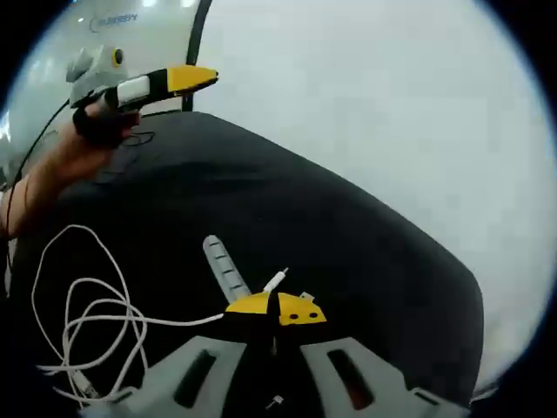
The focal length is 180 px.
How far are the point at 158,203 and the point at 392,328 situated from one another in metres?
0.30

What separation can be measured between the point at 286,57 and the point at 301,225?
39.6cm

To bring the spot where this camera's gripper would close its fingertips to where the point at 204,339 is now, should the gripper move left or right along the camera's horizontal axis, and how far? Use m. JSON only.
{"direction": "left", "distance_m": 0.039}

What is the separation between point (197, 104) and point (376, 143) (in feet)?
2.41

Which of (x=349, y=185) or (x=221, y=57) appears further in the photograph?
(x=221, y=57)

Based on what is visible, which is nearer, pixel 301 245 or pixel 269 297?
pixel 269 297

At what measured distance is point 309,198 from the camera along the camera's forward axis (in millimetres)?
273

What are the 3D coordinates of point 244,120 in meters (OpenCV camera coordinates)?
(-0.102, -0.264, 0.496)

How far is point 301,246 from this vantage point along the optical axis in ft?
0.64

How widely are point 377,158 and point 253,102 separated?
14.12 inches

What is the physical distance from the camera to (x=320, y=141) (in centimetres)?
36.4

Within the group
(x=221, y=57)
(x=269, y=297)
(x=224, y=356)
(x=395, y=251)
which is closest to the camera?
(x=224, y=356)

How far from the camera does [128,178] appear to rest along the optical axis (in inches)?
8.99

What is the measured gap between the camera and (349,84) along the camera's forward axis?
27.2cm

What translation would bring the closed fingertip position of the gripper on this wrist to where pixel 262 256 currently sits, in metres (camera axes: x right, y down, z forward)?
(-0.027, -0.008, 0.049)

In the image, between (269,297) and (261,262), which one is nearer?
(269,297)

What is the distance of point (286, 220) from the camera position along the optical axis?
225mm

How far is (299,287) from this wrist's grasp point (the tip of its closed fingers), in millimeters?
34

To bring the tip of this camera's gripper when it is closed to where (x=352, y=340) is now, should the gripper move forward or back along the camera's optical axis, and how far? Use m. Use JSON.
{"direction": "back", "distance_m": 0.074}

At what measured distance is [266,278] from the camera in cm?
15.8

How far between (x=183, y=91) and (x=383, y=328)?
0.29m

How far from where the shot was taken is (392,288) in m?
0.16

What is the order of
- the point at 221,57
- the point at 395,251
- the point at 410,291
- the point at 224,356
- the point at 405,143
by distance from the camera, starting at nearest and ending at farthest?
the point at 224,356, the point at 410,291, the point at 395,251, the point at 405,143, the point at 221,57

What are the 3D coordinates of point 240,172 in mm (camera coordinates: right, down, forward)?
(-63, -60, 298)

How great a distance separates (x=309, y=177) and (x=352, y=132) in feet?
0.41

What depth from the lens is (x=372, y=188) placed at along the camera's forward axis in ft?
1.06

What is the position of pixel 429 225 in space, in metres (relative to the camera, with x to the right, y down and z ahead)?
(0.287, 0.031, 0.259)
